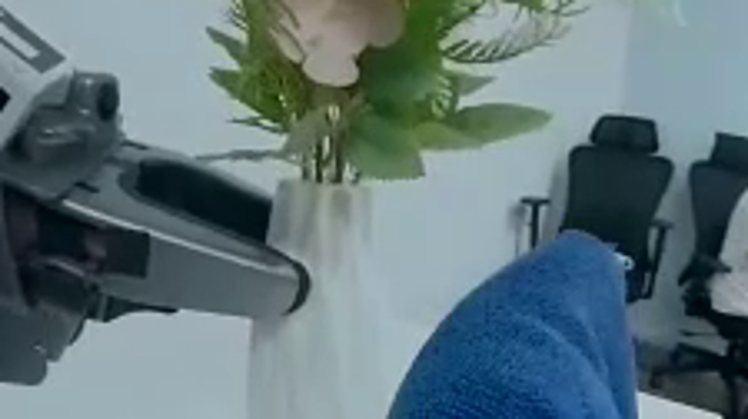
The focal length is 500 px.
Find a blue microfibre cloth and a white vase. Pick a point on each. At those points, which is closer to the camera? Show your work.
Blue microfibre cloth: at (513, 400), depth ≈ 8.1 cm
White vase: at (314, 374), depth ≈ 21.0 cm
Depths: 8.1 < 21.0
Closer to the camera: blue microfibre cloth
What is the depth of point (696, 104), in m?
2.465
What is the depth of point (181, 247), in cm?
17.6
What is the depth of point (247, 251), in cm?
19.0
